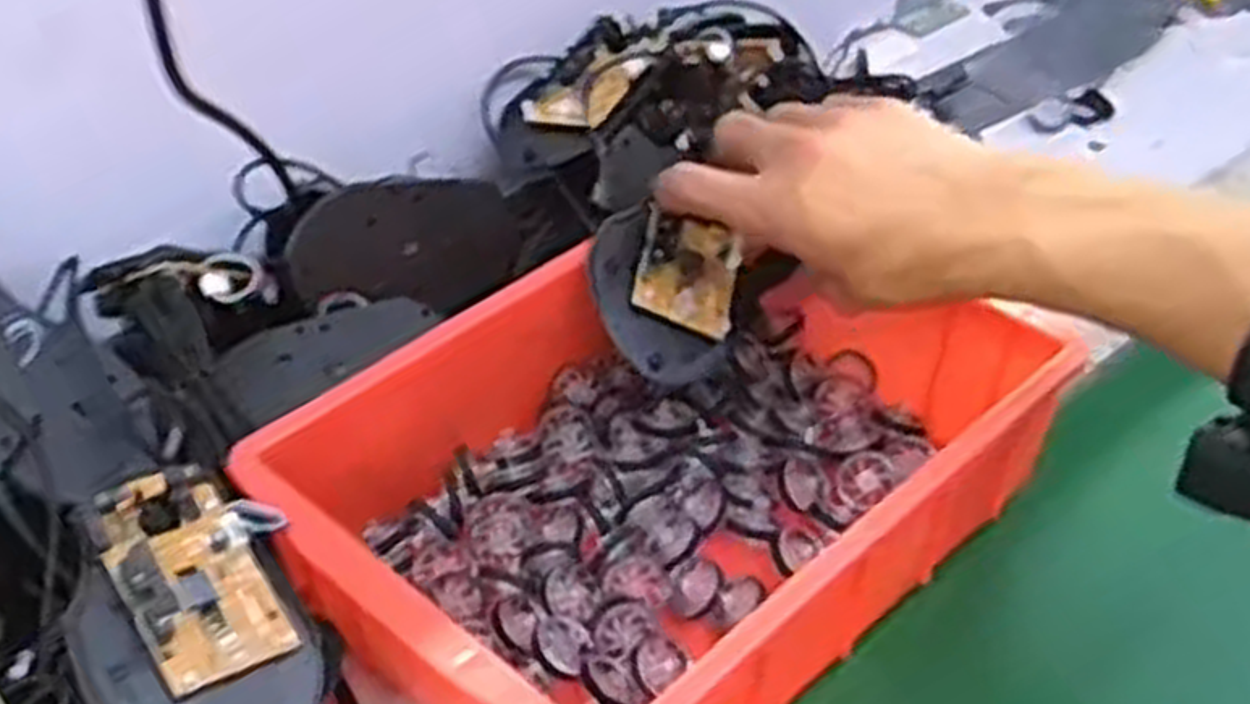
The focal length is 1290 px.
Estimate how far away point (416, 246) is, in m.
0.588
